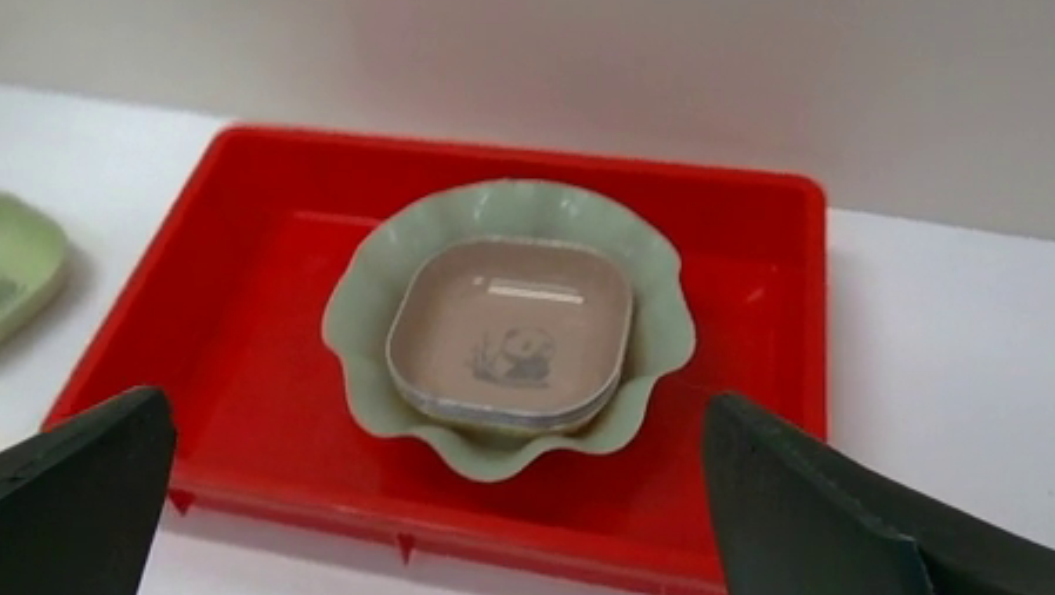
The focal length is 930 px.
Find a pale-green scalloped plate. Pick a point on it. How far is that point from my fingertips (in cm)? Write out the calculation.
Where the fingertips would meet: pixel (430, 413), depth ≈ 14.9 cm
Pale-green scalloped plate: pixel (501, 208), depth ≈ 63.1 cm
Ahead = object depth − fingertip depth = 63.1 − 14.9 = 48.2 cm
Right of the fingertips ≈ 2.9 cm
Down from the fingertips ≈ -7.8 cm
Distance = √(ahead² + right² + down²) = √(48.2² + 2.9² + (-7.8)²) = 48.9 cm
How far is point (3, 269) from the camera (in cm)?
72.0
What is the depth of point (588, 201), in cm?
61.9
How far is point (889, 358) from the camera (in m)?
0.599
